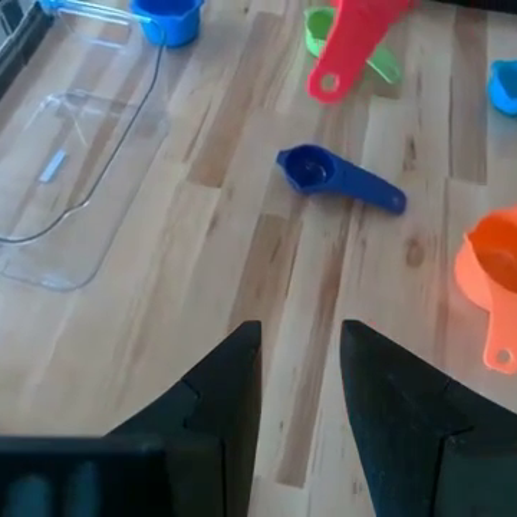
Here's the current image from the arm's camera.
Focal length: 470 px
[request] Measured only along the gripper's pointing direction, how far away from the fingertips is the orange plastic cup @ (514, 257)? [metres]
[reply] 0.311 metres
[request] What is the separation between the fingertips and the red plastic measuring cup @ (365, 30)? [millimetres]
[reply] 221 millimetres
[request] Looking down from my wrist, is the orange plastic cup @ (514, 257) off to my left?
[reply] no
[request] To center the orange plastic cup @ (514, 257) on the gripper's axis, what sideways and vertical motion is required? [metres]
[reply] 0.222 metres right, 0.088 metres down
